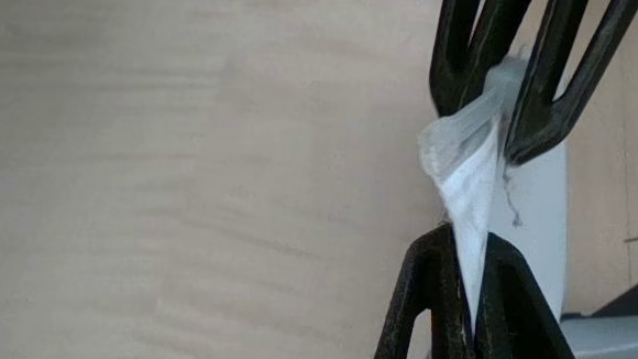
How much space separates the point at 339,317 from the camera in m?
0.27

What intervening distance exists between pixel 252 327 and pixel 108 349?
0.05 metres

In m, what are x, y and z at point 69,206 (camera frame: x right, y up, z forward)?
(-0.102, -0.012, 0.309)

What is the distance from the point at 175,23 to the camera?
365mm

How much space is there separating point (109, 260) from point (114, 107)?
7.8 cm

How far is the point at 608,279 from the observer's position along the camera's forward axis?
110.2 centimetres

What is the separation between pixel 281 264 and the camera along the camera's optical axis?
0.29 meters

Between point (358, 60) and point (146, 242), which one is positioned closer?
point (146, 242)

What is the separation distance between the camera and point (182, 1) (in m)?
0.37

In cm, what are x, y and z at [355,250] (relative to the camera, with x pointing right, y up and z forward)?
(1.6, -2.9, 28.9)

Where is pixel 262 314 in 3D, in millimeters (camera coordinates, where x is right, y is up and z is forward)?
(-21, -52, 276)

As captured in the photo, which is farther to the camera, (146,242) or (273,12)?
(273,12)

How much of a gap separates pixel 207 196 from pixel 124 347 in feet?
0.23

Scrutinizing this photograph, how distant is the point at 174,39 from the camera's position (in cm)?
36.0

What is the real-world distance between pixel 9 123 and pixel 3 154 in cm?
1.6

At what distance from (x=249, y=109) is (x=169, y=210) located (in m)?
0.06

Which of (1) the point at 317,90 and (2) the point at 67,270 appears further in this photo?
(1) the point at 317,90

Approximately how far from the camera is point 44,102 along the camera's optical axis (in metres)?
0.34

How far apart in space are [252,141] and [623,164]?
106.9 centimetres

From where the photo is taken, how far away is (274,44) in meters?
0.35

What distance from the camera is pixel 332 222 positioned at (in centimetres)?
29.8
